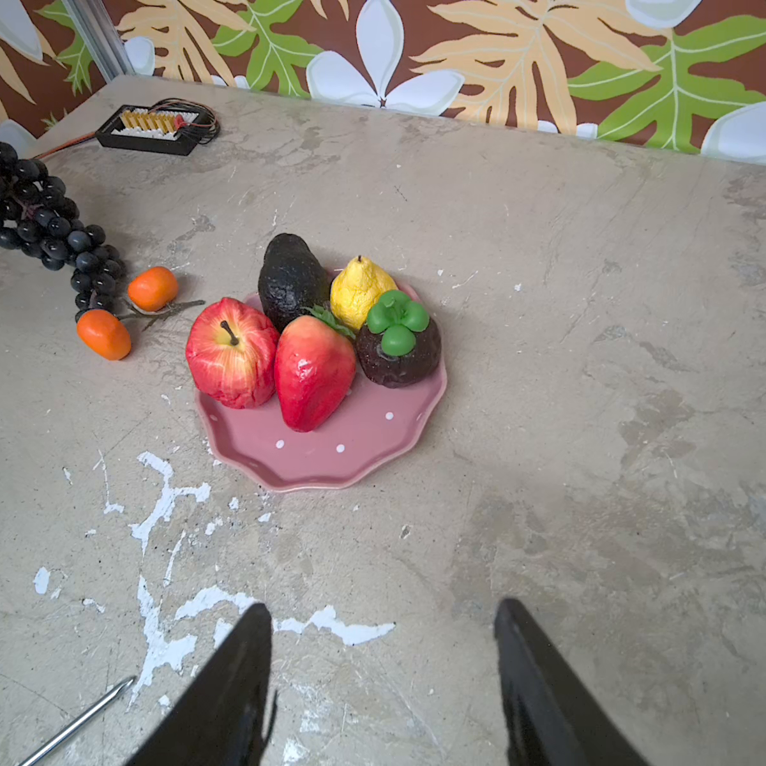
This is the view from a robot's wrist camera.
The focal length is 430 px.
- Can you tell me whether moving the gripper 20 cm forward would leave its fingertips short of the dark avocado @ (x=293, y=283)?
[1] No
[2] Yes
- [2]
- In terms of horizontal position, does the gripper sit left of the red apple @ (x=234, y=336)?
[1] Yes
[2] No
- [2]
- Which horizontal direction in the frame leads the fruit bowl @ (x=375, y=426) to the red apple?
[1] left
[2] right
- [1]
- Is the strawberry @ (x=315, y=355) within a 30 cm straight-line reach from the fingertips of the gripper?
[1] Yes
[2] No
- [1]
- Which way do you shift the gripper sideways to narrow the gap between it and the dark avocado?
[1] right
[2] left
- [2]
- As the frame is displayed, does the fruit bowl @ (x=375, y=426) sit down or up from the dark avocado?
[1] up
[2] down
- [2]
